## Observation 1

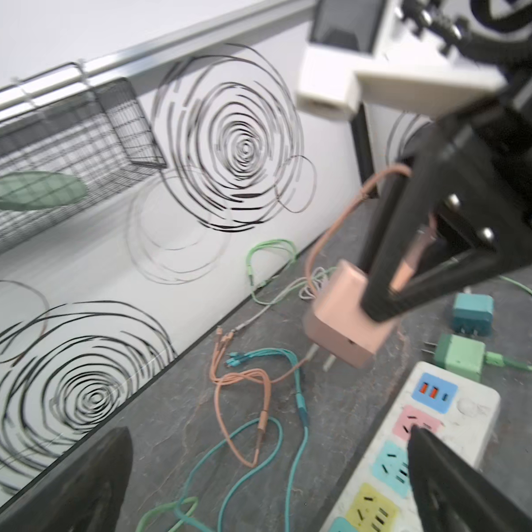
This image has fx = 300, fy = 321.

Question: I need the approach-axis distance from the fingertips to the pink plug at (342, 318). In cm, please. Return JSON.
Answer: {"estimate_cm": 7.5}

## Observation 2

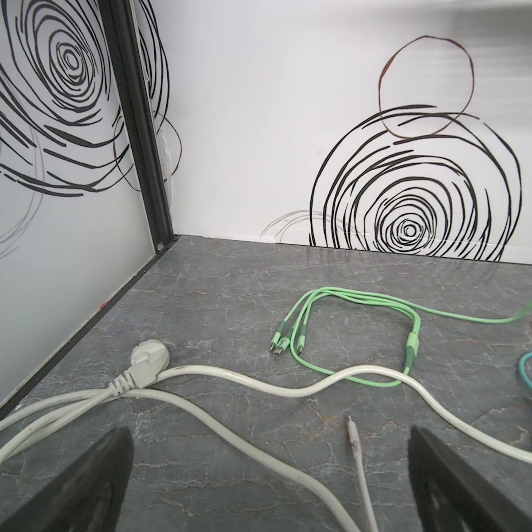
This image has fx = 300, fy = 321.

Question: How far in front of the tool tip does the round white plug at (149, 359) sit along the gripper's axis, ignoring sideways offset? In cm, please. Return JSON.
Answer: {"estimate_cm": 13.5}

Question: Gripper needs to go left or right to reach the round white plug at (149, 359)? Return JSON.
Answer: {"estimate": "left"}

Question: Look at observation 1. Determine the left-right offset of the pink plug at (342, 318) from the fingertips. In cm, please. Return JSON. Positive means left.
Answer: {"left_cm": -4.2}

